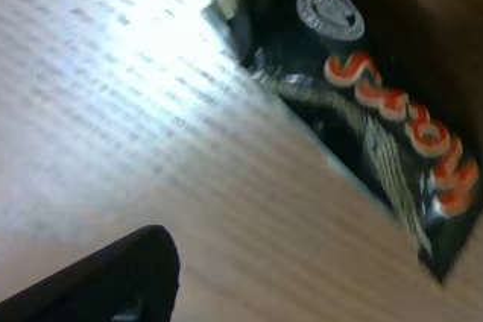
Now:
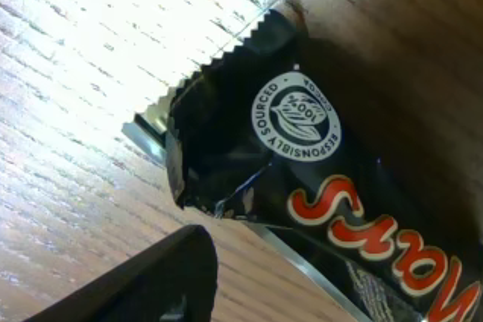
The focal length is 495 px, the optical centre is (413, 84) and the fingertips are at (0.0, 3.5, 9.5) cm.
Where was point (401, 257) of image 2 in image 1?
[412, 122]
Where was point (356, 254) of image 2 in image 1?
[376, 113]
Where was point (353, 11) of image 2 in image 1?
out of view
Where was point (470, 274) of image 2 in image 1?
[468, 154]
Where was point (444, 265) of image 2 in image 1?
[446, 138]
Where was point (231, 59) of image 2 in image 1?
out of view
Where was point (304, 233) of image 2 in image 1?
[338, 92]
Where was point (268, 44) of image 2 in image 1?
out of view
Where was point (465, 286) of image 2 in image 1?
[464, 162]
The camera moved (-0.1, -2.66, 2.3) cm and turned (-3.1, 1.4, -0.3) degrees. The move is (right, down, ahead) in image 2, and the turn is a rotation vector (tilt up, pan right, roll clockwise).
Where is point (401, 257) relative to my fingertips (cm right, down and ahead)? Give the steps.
In image 1: (412, 122)
Lens distortion: small
Corrected for the turn = (412, 122) rotated by (3.1, -1.4, 0.3) degrees = (400, 95)
Parallax in y = 95 - 257 = -162 px
Pixels from centre = 95 - 84 = 11 px
Depth = (focal length * move down - pixels from centre * move ahead) / parallax = (495 * (-2.66) - 11 * 2.3) / (-162) = (-1316.7 - 25.3) / (-162) = -1342 / (-162) = 8.3 cm
Right of the camera = (x - centre x) * depth / focal length = (401 - 413) * 8.3 / 495 = -0.2 cm
Down from the camera = (y - centre y) * depth / focal length = (257 - 84) * 8.3 / 495 = 2.9 cm
From the fingertips = (right, down, depth) - fingertips = (-0.2, 2.9, 8.3) - (0.0, 3.5, 9.5) = (-0.2, -0.6, -1.2) cm
Between the fingers? yes
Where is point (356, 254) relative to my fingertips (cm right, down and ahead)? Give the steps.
In image 1: (376, 113)
Lens distortion: small
Corrected for the turn = (376, 113) rotated by (3.1, -1.4, 0.3) degrees = (364, 86)
Parallax in y = 86 - 254 = -168 px
Pixels from centre = 86 - 84 = 2 px
Depth = (focal length * move down - pixels from centre * move ahead) / parallax = (495 * (-2.66) - 2 * 2.3) / (-168) = (-1316.7 - 4.6) / (-168) = -1321.3 / (-168) = 7.9 cm
Right of the camera = (x - centre x) * depth / focal length = (356 - 413) * 7.9 / 495 = -0.9 cm
Down from the camera = (y - centre y) * depth / focal length = (254 - 84) * 7.9 / 495 = 2.7 cm
From the fingertips = (right, down, depth) - fingertips = (-0.9, 2.7, 7.9) - (0.0, 3.5, 9.5) = (-0.9, -0.8, -1.6) cm
Between the fingers? maybe
